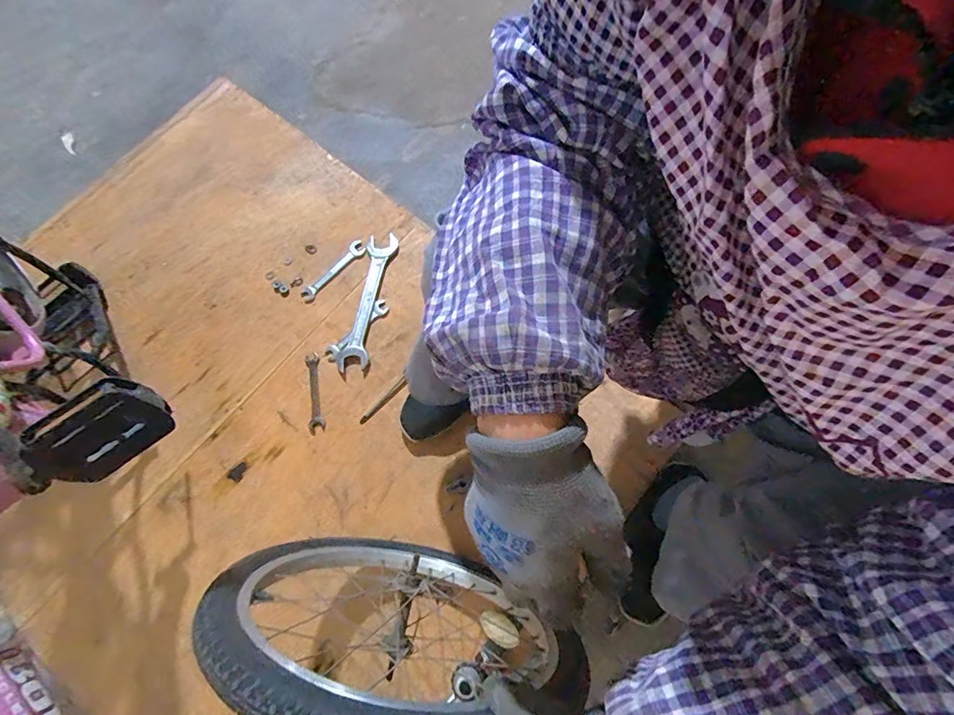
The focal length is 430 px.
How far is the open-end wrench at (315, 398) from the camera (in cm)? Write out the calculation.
Opposite edges: (311, 354), (315, 433)
Real size across the view ≈ 14.5 cm
Apparent size = √((315 - 311)² + (433 - 354)²) = 79 px
Distance = focal length × real size / apparent size = 430 × 14.5 / 79 = 78.9 cm
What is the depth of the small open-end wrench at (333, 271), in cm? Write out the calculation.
Opposite edges: (303, 300), (363, 243)
Real size across the view ≈ 16.4 cm
Apparent size = √((363 - 303)² + (300 - 243)²) = 83 px
Distance = focal length × real size / apparent size = 430 × 16.4 / 83 = 85.0 cm
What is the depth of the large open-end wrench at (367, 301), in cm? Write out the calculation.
Opposite edges: (390, 233), (343, 377)
Real size across the view ≈ 29.0 cm
Apparent size = √((390 - 343)² + (377 - 233)²) = 151 px
Distance = focal length × real size / apparent size = 430 × 29.0 / 151 = 82.6 cm
